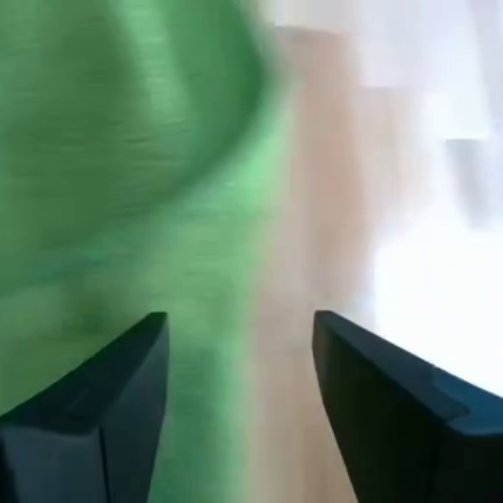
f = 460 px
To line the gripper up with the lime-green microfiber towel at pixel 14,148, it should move 6.3 cm to the left and 3.9 cm up.
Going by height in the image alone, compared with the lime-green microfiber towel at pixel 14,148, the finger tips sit lower.
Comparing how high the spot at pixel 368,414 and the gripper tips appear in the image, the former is lower.
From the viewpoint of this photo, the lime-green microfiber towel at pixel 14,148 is 12.7 cm away.
